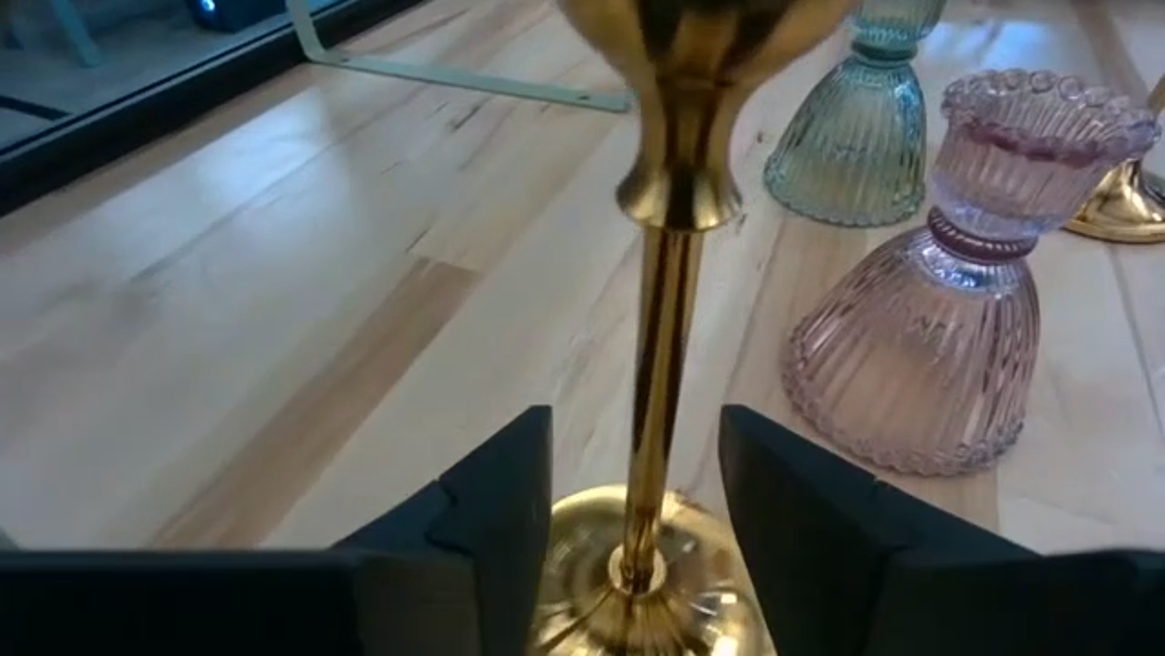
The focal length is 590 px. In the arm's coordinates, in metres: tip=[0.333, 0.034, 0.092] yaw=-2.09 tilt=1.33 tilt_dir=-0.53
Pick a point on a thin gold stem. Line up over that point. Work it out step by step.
Thin gold stem: pixel (663, 345)
Where the gripper would land: (625, 575)
Error right in the image ≈ -0.001 m
Error up in the image ≈ -0.020 m, after correcting for the viewing angle (in raw pixels, the point is above the landing spot)
Image right, in the arm's axes = (cos(yaw), sin(yaw)) = (cos(-2.09), sin(-2.09)) = (-0.496, -0.868)
Image up, in the arm's axes = (-sin(yaw), cos(yaw)) = (0.868, -0.496)
Move = error right · image right + error up · image up = -0.001 · (-0.496, -0.868) + (-0.020) · (0.868, -0.496) = (-0.017, 0.011) m
Goal = tip + move = (0.333, 0.034) + (-0.017, 0.011) = (0.316, 0.045) m
Length of the move = √((-0.017)² + 0.011²) = 0.02025 m
Lined up already (within 0.02 m)? 0.02025 ≥ 0.02, so no
